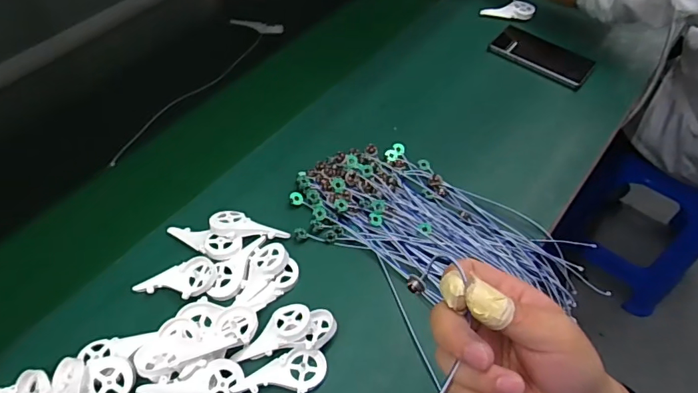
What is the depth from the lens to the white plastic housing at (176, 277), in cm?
53.0
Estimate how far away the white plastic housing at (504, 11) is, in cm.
84.8
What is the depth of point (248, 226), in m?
0.56
